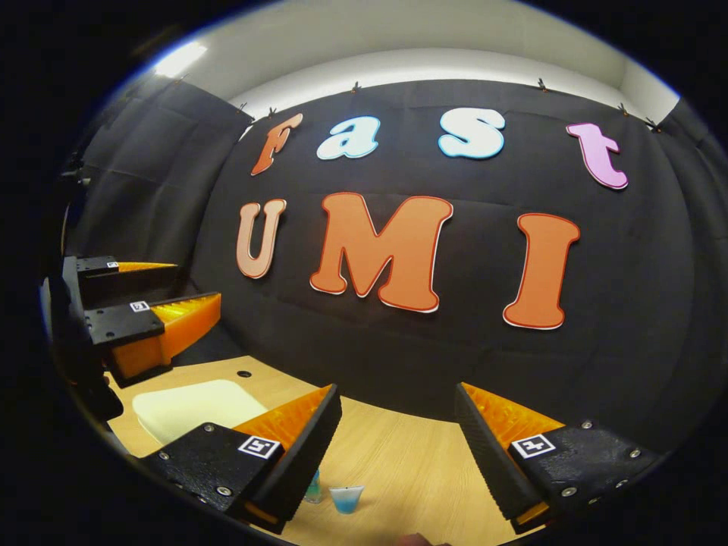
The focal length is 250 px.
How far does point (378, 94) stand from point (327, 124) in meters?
0.24

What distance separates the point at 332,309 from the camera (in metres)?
0.65

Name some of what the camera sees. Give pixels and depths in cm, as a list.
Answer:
- wooden table [400,462]: 37.5 cm

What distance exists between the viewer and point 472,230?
1.654 ft

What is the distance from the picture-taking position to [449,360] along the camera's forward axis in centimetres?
52.1

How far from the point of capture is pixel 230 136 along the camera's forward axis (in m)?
1.06

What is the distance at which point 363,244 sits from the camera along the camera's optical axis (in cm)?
60.6

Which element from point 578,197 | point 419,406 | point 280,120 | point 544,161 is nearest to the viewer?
point 578,197

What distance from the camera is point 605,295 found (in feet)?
1.16

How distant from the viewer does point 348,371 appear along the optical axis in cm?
64.6

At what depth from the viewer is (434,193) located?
550 mm

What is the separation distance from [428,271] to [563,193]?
409 mm

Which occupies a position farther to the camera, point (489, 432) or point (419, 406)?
point (419, 406)

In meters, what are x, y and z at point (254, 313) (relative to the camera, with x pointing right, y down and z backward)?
(-0.386, 0.155, -0.784)

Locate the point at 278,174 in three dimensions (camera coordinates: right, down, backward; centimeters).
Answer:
(-33.2, -41.8, -81.6)

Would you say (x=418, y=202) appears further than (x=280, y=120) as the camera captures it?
No

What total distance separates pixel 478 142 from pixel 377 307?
565 millimetres

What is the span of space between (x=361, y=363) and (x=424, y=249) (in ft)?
1.24
